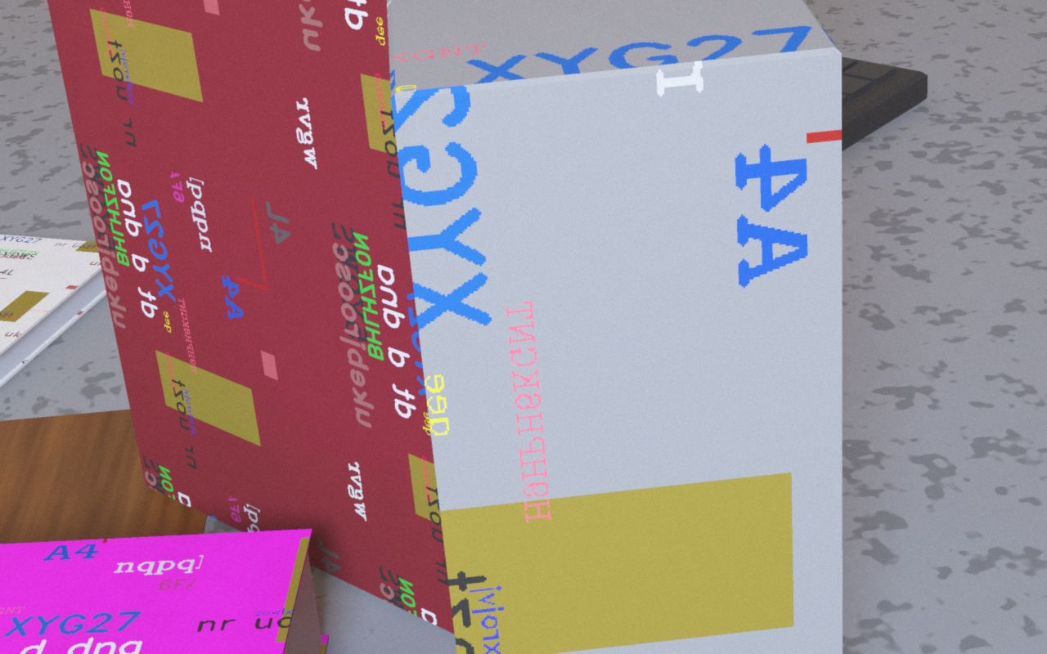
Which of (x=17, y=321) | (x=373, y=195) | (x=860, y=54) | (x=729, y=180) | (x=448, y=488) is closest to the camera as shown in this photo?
(x=729, y=180)

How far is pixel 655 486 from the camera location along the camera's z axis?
1.031 ft

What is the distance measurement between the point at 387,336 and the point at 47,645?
4.23 inches

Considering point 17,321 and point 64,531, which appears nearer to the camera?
point 64,531

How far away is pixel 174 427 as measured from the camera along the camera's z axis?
1.758ft

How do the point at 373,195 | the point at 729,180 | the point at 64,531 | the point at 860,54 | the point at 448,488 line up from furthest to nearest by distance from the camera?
the point at 860,54 > the point at 64,531 > the point at 373,195 > the point at 448,488 > the point at 729,180

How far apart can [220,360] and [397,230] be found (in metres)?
0.10

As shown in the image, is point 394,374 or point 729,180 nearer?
point 729,180

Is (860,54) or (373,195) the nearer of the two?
(373,195)

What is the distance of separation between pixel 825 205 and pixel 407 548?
0.22m

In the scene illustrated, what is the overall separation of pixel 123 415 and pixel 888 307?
0.26 meters

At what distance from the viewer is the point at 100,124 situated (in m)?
0.50

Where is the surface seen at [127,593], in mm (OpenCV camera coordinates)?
(-96, 64, 453)

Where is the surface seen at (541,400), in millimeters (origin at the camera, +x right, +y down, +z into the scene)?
(3, 12, 305)

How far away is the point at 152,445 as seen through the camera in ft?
1.80

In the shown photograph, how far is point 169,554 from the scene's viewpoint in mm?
467

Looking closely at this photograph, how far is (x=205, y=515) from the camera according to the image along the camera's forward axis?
545 mm

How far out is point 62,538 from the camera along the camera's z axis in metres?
0.54

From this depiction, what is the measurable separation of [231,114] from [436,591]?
0.13 m

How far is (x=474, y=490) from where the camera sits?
0.31 metres

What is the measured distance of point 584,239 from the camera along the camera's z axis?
29.3cm

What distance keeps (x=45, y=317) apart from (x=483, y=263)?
1.285ft

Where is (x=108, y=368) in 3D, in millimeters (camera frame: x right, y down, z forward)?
(-140, 14, 634)
